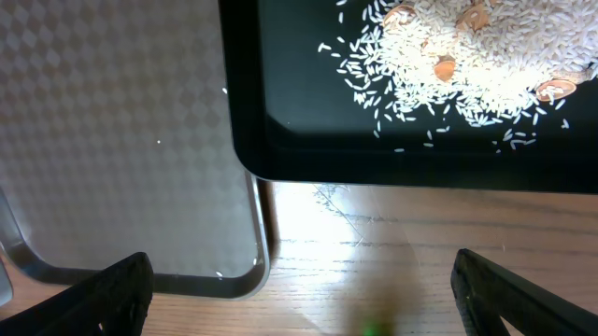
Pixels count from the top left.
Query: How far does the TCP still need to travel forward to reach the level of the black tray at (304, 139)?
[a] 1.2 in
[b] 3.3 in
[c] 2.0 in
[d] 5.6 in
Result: [d]
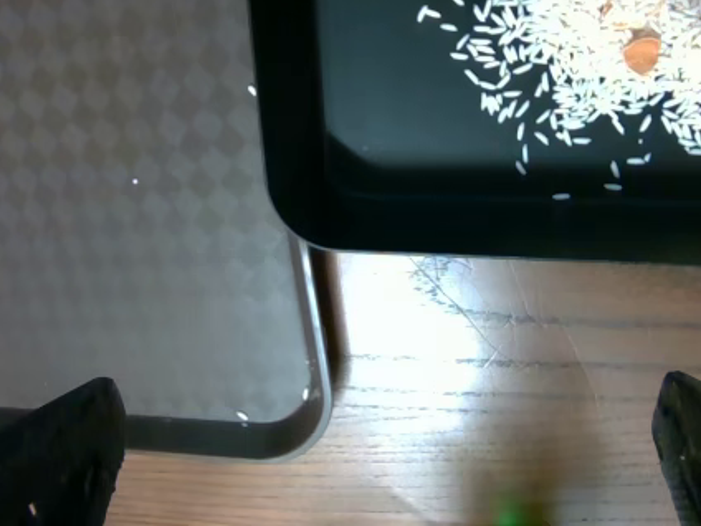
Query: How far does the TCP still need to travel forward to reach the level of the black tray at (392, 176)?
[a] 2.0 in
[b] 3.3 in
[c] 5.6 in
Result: [c]
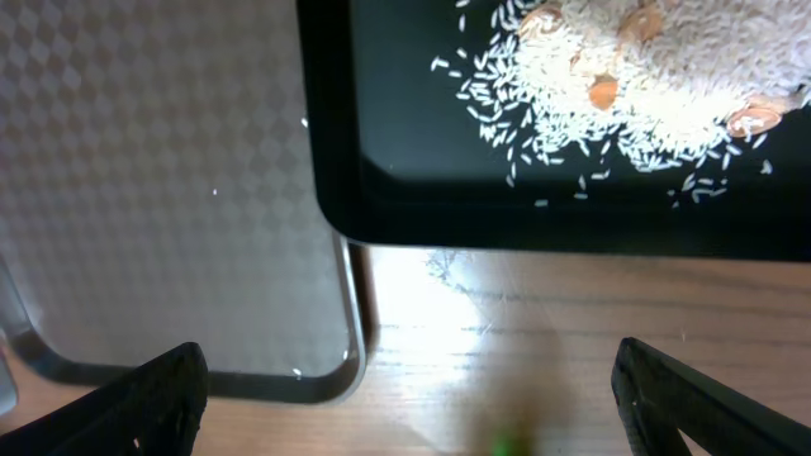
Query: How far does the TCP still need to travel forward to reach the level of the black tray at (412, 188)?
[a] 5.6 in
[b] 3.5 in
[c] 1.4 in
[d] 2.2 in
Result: [a]
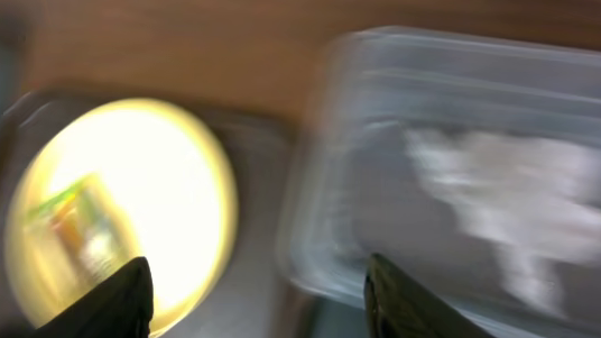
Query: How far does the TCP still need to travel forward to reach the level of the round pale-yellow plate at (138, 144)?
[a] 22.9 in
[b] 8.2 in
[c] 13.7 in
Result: [b]
